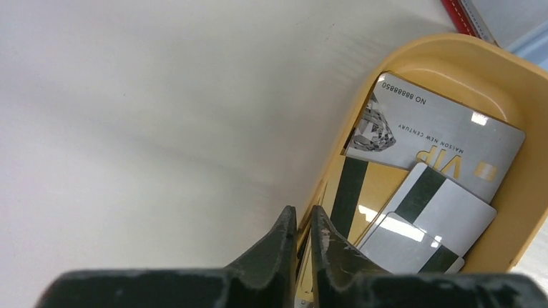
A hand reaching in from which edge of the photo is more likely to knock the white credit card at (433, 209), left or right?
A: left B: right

B: right

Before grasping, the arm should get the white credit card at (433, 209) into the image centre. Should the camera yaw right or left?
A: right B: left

A: right

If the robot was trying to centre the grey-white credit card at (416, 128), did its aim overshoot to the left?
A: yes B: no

A: yes

